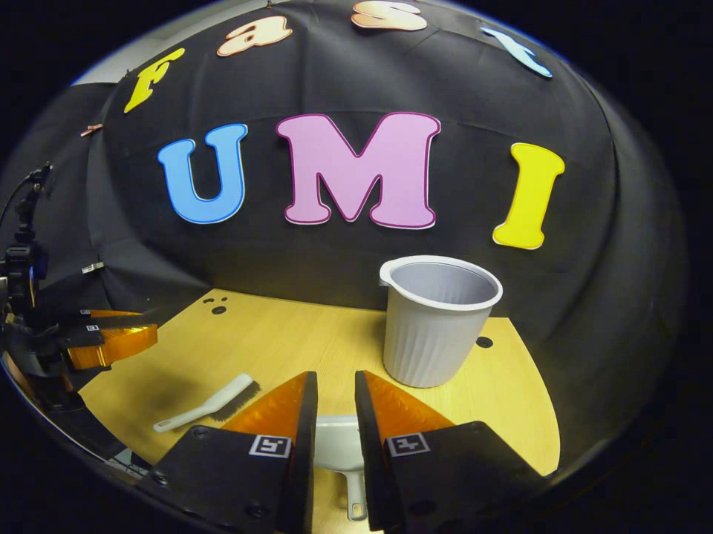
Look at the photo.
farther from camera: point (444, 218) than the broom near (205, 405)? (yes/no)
Yes.

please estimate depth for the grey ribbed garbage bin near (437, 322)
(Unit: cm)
Seen from the camera, the grey ribbed garbage bin near (437, 322) lies at a depth of 34.6 centimeters.

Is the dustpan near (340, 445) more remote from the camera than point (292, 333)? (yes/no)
No.

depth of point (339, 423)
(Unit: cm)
The distance between the lens and point (339, 423) is 33.3 centimeters.

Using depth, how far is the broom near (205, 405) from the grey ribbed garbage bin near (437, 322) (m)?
Between the broom near (205, 405) and the grey ribbed garbage bin near (437, 322), the distance is 0.430 meters.

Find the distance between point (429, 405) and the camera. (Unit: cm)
The camera is separated from point (429, 405) by 37.2 centimeters.

